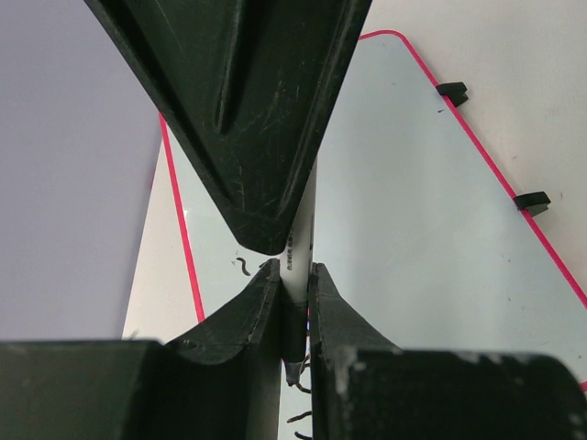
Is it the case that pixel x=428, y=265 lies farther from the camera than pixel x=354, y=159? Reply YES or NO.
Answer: NO
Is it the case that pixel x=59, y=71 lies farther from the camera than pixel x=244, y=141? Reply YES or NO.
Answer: YES
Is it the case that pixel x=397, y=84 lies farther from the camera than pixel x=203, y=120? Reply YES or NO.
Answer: YES
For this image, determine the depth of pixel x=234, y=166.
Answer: About 4 in
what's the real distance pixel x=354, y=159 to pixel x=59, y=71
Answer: About 20 in
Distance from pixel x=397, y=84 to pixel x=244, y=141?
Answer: About 15 in
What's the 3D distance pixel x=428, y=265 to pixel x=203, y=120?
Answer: About 11 in
